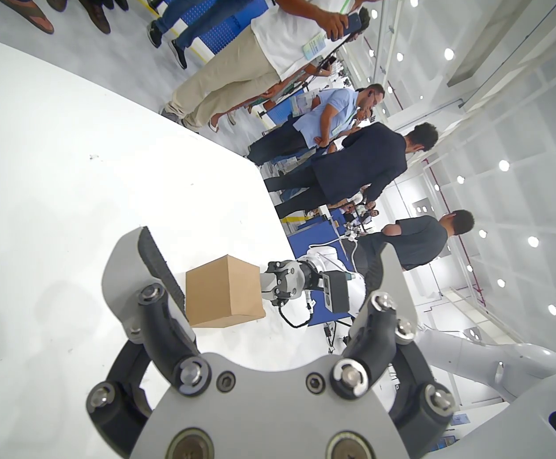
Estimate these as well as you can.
Between the carton at (223, 292) and point (374, 347), the one lying at greater depth is the carton at (223, 292).
Of the two, point (244, 337) and point (274, 38), the one nearest the camera is point (244, 337).
In this image, the depth of point (358, 181) is roughly 65.2 inches.
From where the picture was taken, point (149, 172) is about 12.8 inches away.
Comparing how far point (399, 156) and point (46, 85) are from the camera, the farther is point (399, 156).
From point (274, 38) to point (46, 85) it is 52.4 inches.
